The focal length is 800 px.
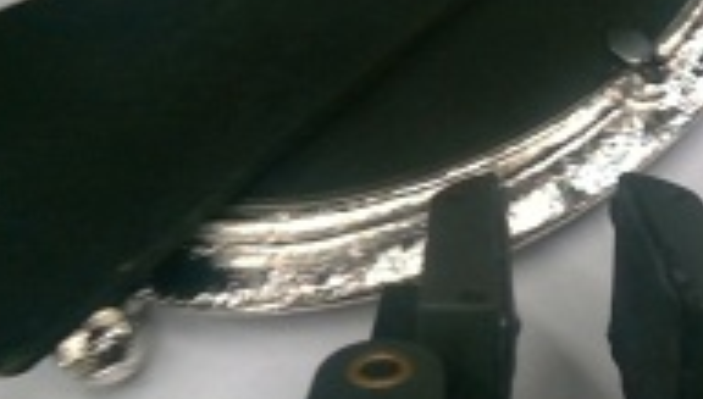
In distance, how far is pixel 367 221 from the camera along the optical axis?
10.5 cm

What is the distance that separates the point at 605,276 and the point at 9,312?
8.2 cm

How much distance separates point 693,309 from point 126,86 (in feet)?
0.285

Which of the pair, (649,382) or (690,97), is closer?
(649,382)

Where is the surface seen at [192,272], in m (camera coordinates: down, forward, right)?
(0.010, 0.109, -0.020)

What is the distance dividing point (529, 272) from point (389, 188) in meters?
0.031

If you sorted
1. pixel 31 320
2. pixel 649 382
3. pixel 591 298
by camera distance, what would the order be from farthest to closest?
pixel 591 298 → pixel 31 320 → pixel 649 382

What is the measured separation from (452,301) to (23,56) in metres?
0.087

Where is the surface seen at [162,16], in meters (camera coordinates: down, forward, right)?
(-0.029, 0.133, -0.029)

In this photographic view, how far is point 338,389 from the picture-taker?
0.216 ft

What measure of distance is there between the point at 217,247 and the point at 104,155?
1.9 centimetres

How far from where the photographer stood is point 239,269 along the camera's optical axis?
107 millimetres

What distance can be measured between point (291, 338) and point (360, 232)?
27 mm

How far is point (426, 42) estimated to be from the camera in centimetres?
12.6

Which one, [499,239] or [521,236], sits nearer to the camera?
[499,239]

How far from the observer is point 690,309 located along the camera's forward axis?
0.066 metres

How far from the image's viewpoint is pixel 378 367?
6.8cm

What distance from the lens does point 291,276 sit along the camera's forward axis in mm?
105

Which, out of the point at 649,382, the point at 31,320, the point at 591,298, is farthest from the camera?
the point at 591,298

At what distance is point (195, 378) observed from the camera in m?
0.127

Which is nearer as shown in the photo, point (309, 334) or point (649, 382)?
point (649, 382)

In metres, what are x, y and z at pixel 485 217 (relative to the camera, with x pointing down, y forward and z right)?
(0.002, 0.086, 0.015)

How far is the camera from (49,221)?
0.105 meters
